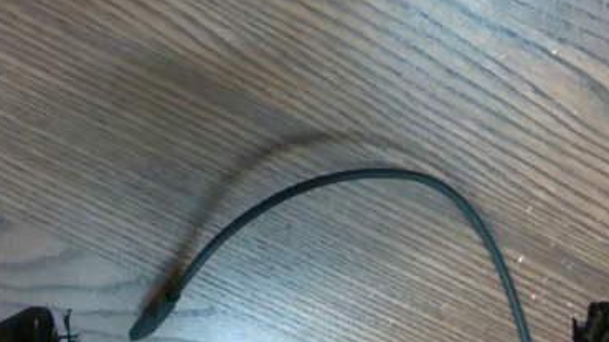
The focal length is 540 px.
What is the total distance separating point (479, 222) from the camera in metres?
0.22

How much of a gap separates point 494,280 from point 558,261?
1.13 inches

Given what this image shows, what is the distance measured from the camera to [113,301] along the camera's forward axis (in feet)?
0.78

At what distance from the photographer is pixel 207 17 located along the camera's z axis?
0.20 meters

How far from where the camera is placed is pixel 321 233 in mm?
226

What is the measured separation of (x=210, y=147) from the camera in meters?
0.22

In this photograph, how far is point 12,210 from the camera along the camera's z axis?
0.740 feet

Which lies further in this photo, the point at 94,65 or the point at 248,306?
the point at 248,306

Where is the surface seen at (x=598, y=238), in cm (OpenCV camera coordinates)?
(12.6, 2.9, 22.4)

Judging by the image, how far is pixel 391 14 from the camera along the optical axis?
200 millimetres

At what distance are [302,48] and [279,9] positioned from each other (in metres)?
0.02

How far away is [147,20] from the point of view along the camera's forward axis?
202mm

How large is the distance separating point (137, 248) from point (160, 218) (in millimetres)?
17

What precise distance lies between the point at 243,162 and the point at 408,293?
9.1 cm

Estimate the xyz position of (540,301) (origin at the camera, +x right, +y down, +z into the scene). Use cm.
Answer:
(10.4, 5.7, 23.3)

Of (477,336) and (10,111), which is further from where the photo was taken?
(477,336)

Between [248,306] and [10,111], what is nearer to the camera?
[10,111]

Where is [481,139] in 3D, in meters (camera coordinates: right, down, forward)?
(0.071, -0.013, 0.213)

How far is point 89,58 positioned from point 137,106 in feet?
0.08

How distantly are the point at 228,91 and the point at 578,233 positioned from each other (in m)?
0.16

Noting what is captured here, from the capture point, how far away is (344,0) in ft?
0.65
